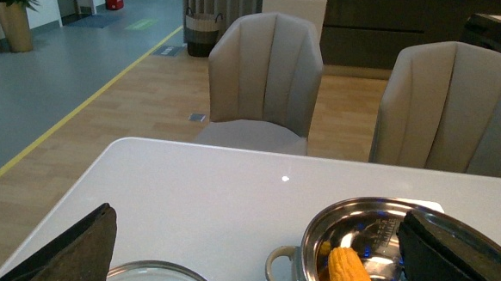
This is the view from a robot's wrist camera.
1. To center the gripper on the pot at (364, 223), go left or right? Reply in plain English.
Horizontally, the pot at (364, 223) is offset from the gripper to the right.
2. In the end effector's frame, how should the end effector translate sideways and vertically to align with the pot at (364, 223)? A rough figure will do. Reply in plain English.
The sideways and vertical offset from the gripper's axis to the pot at (364, 223) is 17 centimetres right and 23 centimetres down.
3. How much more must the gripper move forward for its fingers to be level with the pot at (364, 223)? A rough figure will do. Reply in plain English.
Projected onto the approach axis, the distance from the fingertips to the pot at (364, 223) comes to 25 centimetres.
